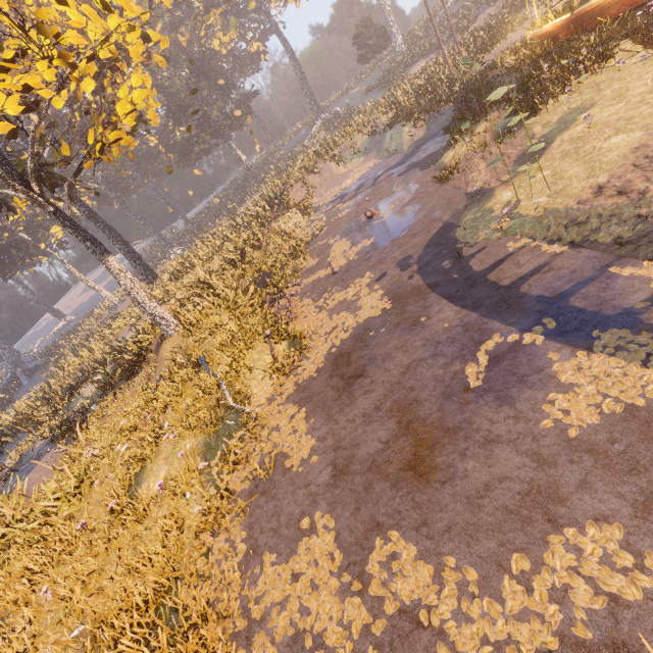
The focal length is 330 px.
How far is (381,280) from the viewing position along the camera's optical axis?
9.42 metres

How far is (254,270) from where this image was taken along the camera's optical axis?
1606 centimetres

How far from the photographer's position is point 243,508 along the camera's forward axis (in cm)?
596

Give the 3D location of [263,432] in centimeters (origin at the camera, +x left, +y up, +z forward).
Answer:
(140, -236, 729)

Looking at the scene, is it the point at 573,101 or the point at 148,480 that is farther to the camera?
the point at 573,101

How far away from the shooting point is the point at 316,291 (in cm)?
1163

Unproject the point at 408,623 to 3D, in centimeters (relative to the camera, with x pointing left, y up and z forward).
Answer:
(-86, -310, 340)

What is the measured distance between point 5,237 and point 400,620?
168ft

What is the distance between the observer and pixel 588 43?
10414 mm

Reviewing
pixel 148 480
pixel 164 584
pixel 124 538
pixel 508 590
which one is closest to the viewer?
pixel 508 590

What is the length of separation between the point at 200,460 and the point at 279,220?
17.5 m

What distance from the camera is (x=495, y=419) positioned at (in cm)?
446

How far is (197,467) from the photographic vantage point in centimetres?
696

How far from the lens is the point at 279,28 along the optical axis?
43.7m

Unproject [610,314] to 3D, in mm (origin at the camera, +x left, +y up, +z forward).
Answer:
(-4018, 166, 4617)

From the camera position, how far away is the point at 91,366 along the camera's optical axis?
69.7 ft

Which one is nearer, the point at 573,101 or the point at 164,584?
the point at 164,584

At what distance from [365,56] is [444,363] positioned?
5249cm

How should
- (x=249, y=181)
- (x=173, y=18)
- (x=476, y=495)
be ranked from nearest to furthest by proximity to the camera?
(x=476, y=495)
(x=173, y=18)
(x=249, y=181)

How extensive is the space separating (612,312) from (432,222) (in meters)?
6.46

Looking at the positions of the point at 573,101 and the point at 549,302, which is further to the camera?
the point at 573,101

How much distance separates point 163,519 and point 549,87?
52.4ft

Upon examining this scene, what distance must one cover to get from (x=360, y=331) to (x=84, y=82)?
1154 cm
